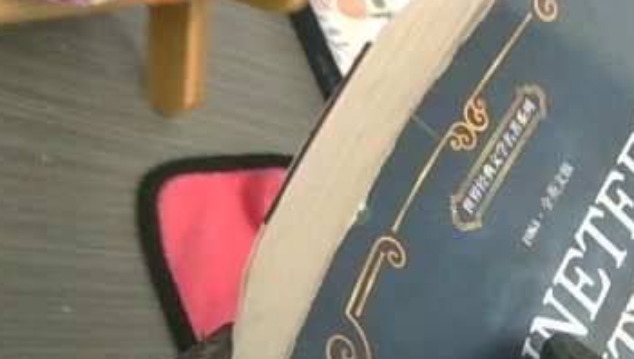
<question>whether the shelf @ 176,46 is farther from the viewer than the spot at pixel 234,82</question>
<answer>No</answer>
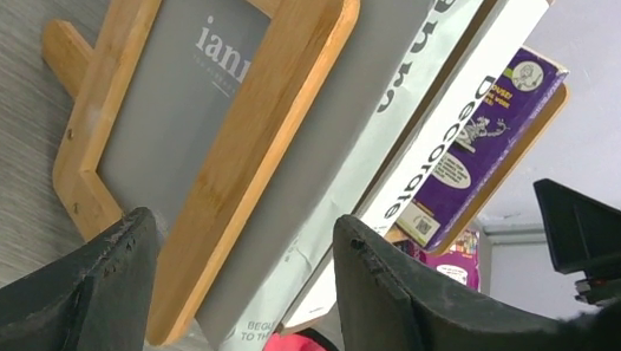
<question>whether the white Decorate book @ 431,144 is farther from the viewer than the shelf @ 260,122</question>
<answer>Yes</answer>
